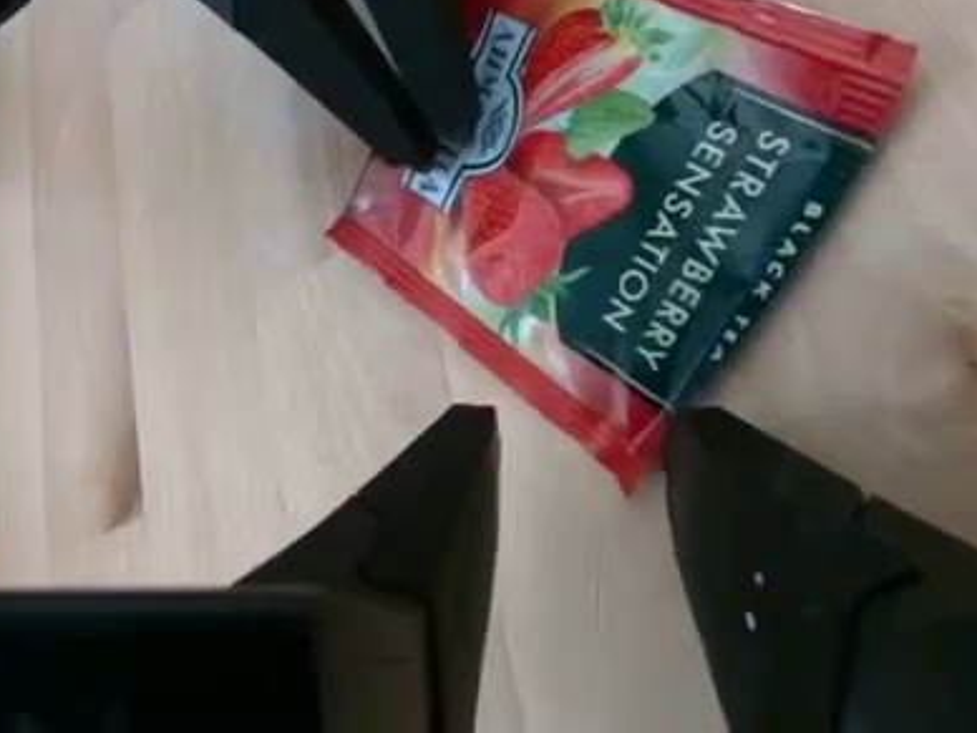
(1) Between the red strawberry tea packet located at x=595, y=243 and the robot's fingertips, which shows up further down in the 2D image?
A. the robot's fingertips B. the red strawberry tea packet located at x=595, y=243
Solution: A. the robot's fingertips
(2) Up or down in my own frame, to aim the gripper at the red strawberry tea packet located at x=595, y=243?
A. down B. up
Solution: B. up
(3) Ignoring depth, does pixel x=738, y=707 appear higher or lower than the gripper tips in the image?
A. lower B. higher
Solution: A. lower
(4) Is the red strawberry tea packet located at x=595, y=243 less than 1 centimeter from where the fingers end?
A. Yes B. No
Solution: B. No
